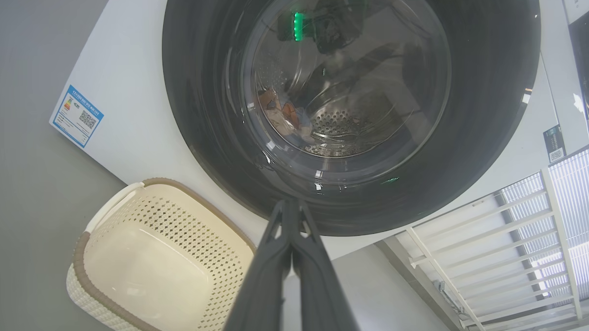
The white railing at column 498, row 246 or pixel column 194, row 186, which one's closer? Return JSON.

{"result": "pixel column 194, row 186"}

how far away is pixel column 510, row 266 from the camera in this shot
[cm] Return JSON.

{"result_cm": 159.3}

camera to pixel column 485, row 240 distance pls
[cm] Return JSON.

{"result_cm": 151.5}

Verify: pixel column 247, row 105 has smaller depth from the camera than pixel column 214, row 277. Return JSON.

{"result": true}

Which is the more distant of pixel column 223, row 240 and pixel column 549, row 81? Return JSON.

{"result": "pixel column 223, row 240"}

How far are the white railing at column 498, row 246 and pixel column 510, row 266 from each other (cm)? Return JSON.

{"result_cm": 27.0}

